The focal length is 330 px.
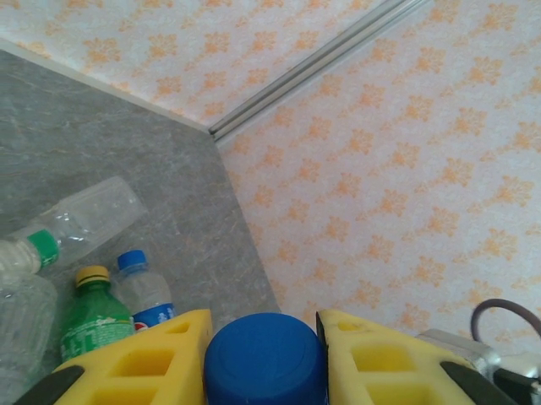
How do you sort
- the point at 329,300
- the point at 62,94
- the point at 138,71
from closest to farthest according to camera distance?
the point at 62,94 → the point at 138,71 → the point at 329,300

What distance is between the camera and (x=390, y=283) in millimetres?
633

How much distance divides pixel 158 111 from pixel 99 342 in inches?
18.17

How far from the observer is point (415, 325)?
0.609m

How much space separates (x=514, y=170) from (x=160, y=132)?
614 mm

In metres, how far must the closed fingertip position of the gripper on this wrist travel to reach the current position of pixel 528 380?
0.153

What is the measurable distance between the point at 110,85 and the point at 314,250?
1.608ft

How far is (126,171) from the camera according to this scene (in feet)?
1.569

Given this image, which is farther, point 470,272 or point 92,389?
point 470,272

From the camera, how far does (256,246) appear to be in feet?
2.524

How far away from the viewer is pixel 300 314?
2.326ft

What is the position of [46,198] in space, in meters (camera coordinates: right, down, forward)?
(-0.238, -0.005, 0.357)

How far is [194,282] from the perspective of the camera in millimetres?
491

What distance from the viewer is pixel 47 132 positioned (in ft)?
1.301

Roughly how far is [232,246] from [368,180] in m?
0.299

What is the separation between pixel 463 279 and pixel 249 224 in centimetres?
44.4

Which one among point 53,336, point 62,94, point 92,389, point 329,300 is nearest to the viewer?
point 92,389

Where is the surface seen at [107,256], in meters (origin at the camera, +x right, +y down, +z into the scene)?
(-0.186, 0.062, 0.388)

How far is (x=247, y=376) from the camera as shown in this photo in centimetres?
7.2

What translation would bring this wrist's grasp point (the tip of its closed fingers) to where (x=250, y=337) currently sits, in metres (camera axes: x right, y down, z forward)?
(-0.005, -0.002, -0.012)

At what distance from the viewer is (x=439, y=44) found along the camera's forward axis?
0.615 metres

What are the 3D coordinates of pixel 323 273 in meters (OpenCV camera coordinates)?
(0.119, 0.147, 0.693)

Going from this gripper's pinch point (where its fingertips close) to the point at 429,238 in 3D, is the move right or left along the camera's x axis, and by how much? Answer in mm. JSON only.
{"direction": "right", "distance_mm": 298}

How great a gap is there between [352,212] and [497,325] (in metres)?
0.309

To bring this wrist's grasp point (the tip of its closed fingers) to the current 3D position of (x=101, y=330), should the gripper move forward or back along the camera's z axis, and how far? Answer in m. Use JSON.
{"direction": "forward", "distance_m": 0.191}

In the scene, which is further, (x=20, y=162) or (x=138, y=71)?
(x=138, y=71)

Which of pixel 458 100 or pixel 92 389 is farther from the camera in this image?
pixel 458 100
